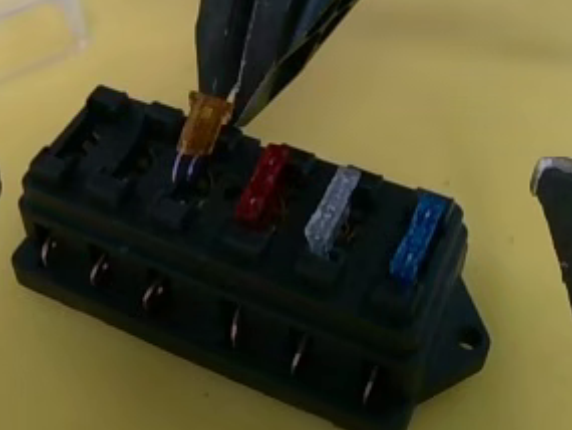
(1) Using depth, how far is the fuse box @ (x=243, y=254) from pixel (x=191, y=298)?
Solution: 2.1 cm
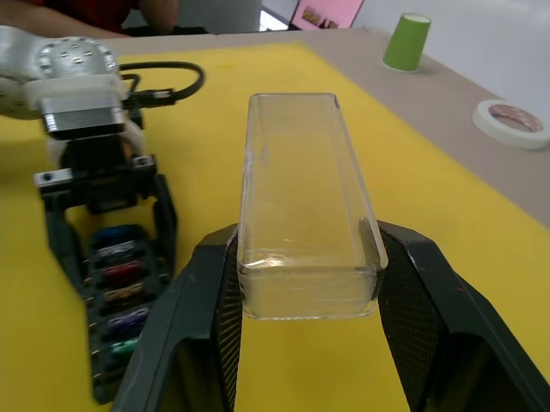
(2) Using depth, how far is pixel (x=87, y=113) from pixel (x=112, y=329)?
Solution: 12.6 cm
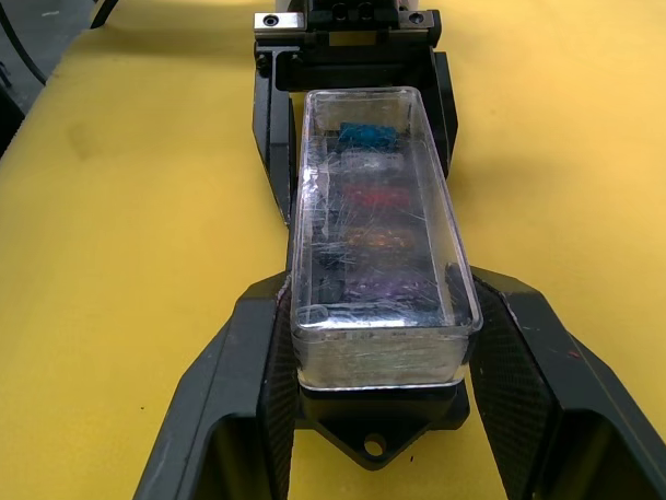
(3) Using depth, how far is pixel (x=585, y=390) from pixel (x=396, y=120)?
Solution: 9.9 cm
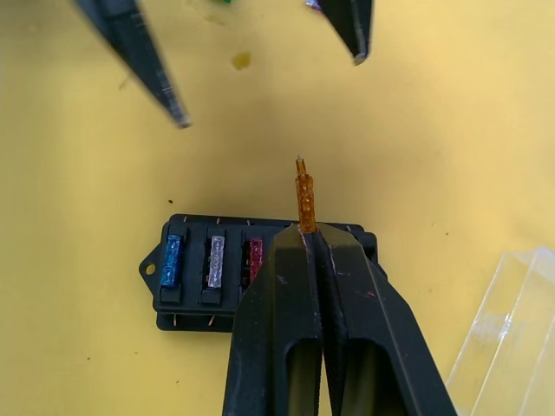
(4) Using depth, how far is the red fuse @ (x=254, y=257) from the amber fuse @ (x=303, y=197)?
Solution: 4.8 cm
